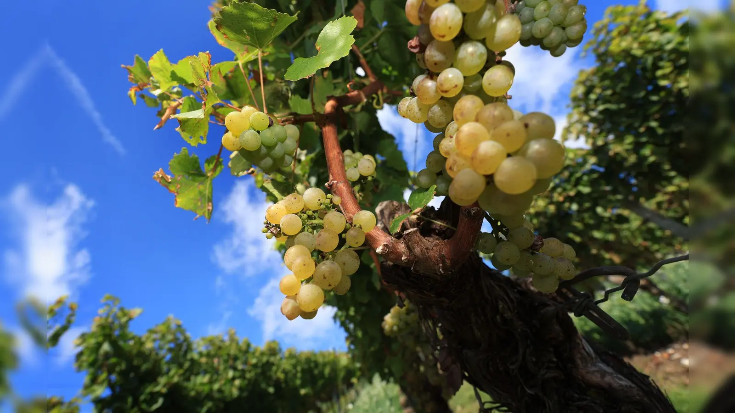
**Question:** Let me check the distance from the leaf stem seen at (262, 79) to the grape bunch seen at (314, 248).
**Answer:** About 11.8 cm.

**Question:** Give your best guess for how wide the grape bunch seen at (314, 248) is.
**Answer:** About 7.6 cm.

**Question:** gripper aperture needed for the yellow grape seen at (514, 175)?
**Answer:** About 1.7 cm.

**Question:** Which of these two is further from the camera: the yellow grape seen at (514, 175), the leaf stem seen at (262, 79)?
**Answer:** The leaf stem.

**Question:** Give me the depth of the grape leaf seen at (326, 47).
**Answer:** About 28.9 cm.

